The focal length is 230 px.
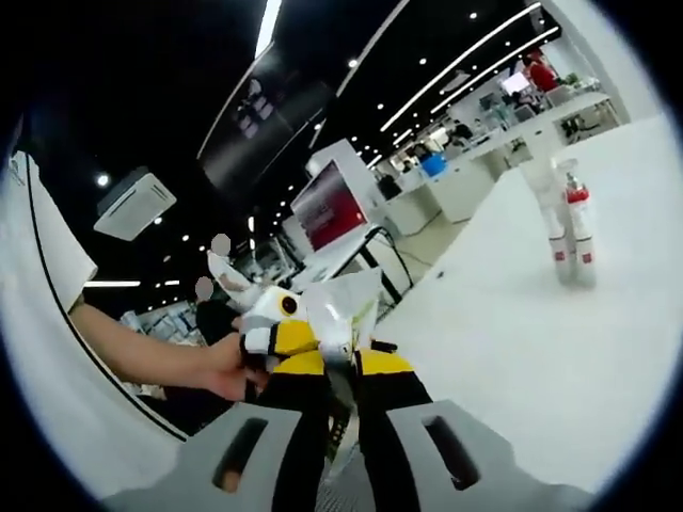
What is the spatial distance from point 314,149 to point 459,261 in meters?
4.881

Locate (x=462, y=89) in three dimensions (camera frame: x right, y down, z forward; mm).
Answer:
(2805, -3848, 3732)

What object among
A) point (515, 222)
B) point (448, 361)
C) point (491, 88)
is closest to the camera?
point (448, 361)

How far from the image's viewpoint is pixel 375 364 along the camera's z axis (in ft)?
0.292

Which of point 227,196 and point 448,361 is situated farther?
point 227,196

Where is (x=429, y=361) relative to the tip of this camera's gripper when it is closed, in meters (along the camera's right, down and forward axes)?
(0.128, 0.122, 0.189)

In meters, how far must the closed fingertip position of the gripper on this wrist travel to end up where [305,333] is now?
0.059

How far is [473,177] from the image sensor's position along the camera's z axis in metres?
2.380

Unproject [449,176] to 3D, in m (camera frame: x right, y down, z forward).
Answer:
(1.354, -0.964, 2.545)

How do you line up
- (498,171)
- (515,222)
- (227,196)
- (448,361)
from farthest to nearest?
(498,171) > (227,196) > (515,222) > (448,361)

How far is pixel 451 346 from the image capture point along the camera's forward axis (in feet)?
1.031

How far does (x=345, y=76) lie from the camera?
259.5 centimetres

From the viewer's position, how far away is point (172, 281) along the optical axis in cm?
460.6

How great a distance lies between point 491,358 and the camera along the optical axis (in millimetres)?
236

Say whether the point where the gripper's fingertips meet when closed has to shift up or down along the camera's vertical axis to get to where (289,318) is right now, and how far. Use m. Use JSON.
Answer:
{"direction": "down", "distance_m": 0.026}

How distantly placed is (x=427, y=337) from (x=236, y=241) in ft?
17.005

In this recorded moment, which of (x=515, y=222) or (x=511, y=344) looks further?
(x=515, y=222)

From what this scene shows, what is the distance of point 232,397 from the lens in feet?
0.721

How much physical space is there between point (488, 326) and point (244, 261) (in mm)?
5098

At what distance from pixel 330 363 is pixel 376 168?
18.103ft

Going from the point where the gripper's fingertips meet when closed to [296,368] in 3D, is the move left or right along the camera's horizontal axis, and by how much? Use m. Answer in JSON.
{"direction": "left", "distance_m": 0.032}

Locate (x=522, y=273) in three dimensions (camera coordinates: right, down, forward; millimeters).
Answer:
(335, 41, 325)

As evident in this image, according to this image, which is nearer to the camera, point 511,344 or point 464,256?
point 511,344

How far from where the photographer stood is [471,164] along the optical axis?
2320mm

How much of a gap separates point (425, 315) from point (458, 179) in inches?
103.79

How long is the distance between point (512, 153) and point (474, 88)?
1866mm

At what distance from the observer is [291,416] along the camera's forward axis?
5.6 centimetres
